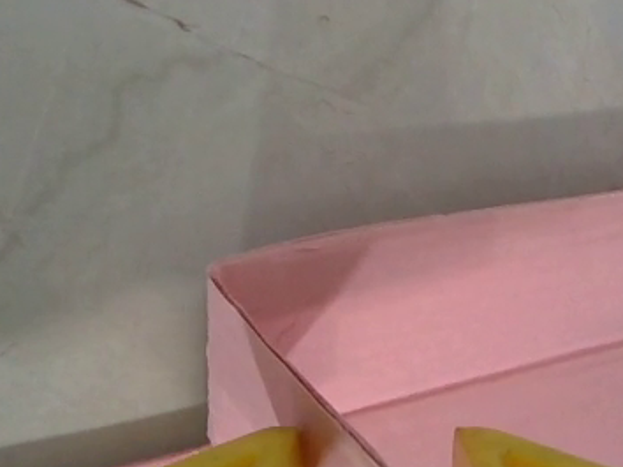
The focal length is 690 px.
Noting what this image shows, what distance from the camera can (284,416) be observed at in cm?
9.5

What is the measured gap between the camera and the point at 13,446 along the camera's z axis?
0.119 m

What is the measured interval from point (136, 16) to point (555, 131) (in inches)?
3.37

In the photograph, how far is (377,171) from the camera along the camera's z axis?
130 mm

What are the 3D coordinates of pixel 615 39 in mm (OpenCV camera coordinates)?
(66, -42, 142)

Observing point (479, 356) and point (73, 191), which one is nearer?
point (73, 191)

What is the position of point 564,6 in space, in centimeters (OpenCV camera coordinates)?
(5.2, -4.7, 13.7)

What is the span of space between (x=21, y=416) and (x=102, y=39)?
0.206 feet

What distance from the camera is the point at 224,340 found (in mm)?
114

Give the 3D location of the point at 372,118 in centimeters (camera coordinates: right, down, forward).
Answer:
(1.1, -2.1, 12.8)

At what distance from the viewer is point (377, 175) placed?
0.130m

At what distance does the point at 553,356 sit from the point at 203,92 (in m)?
0.089

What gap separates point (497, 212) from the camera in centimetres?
13.6

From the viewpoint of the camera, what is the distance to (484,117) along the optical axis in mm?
135

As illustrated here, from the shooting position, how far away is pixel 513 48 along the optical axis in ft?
0.441

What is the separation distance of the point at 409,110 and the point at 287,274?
0.127 feet

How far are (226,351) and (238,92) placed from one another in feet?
0.143

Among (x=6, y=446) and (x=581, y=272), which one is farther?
(x=581, y=272)

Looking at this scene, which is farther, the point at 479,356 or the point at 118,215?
the point at 479,356

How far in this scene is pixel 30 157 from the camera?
11.1cm

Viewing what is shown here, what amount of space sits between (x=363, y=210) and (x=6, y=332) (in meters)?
0.064
